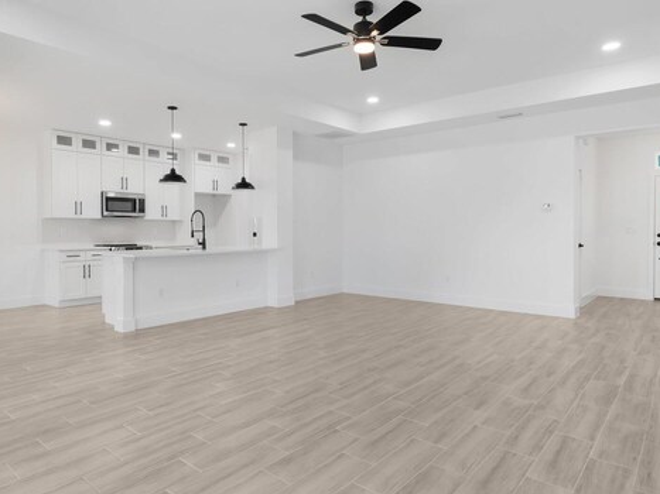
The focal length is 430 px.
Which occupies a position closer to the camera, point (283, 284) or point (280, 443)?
point (280, 443)

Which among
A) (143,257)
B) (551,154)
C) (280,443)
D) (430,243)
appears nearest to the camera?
(280,443)

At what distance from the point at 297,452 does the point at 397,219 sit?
600 cm

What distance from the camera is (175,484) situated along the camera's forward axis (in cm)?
216

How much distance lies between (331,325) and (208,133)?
4.01 meters

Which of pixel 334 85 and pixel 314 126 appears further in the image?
pixel 314 126

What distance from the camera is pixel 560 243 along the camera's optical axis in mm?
6398

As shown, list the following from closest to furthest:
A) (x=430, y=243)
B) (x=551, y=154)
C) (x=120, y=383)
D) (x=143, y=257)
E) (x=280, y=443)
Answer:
(x=280, y=443) < (x=120, y=383) < (x=143, y=257) < (x=551, y=154) < (x=430, y=243)

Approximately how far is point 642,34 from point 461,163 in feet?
10.3

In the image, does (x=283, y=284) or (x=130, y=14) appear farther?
(x=283, y=284)

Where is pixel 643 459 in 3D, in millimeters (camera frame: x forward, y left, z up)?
(2507, -1741, -1180)

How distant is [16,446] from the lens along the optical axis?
2.52m

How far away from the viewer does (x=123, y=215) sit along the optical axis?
7.81 metres

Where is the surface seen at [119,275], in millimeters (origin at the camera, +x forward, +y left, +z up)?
(5312, 2618, -356)

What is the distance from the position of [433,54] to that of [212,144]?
5.08 m

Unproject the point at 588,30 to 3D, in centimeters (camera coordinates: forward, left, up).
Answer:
(425, -250, 210)

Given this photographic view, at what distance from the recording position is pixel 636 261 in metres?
7.97

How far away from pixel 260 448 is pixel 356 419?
2.32ft

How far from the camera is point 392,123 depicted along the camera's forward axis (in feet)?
23.3

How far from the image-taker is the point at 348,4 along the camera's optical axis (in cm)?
370

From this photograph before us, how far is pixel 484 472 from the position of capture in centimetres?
234

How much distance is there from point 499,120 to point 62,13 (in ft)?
19.1

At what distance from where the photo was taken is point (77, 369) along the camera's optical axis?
12.8ft
